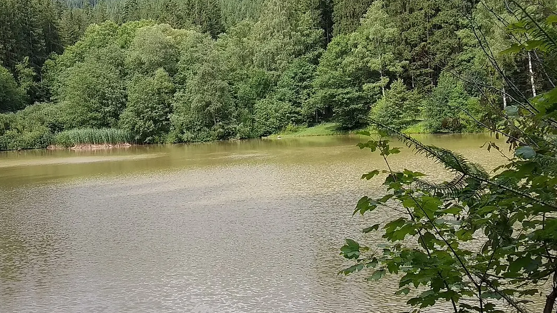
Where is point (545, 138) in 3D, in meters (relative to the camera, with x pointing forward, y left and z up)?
(2.35, -0.95, 0.06)

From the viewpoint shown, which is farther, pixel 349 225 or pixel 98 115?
pixel 98 115

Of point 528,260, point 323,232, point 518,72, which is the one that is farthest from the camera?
point 518,72

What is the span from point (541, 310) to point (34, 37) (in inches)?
2187

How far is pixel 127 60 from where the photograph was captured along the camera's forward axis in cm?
4064

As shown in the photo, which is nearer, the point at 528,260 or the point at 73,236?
the point at 528,260

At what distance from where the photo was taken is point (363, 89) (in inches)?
1366

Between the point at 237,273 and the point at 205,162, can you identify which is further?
the point at 205,162

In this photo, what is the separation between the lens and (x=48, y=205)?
14378 mm

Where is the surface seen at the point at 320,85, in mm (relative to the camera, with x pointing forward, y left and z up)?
(36261, -2301, 3858)

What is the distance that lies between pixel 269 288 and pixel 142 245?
129 inches

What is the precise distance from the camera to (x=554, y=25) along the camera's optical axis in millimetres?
2626

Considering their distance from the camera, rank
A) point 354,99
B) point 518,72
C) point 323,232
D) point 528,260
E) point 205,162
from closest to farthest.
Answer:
1. point 528,260
2. point 323,232
3. point 518,72
4. point 205,162
5. point 354,99

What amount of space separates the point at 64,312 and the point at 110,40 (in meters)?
44.8

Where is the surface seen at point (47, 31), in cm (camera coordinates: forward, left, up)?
(5815, 2070, 1110)

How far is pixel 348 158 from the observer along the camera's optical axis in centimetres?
2086

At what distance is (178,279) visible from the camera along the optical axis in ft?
26.2

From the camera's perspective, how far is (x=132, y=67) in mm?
40273

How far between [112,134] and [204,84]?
6.10 m

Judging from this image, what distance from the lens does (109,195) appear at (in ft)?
50.8

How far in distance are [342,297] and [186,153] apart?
73.0 feet

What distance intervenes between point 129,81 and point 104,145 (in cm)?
487

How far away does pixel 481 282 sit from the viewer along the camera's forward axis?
2.04 metres
